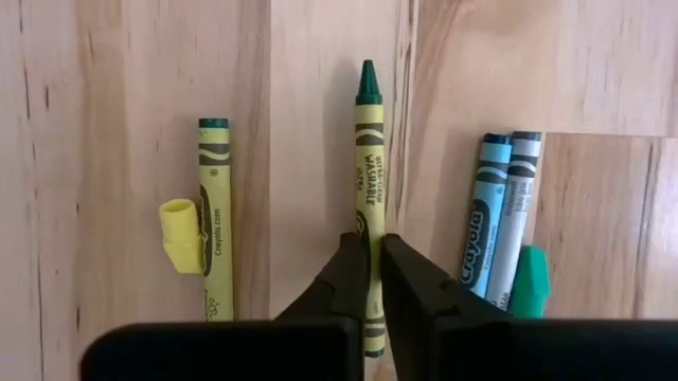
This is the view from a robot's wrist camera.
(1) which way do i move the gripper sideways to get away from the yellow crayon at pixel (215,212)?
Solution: Right
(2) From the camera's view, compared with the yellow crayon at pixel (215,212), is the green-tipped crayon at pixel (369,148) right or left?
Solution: Right
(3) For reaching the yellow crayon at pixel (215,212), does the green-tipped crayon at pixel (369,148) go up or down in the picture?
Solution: Down
